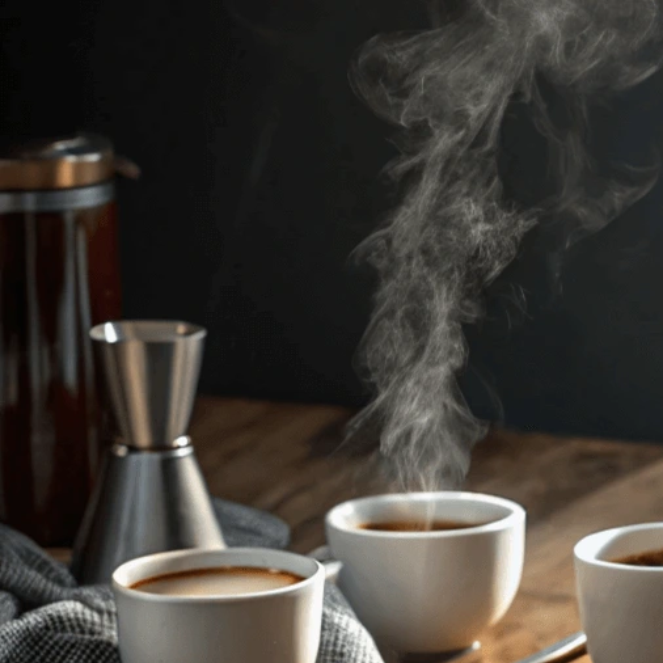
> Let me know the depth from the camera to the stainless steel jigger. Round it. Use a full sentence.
Measured from the camera, the stainless steel jigger is 1.2 m away.
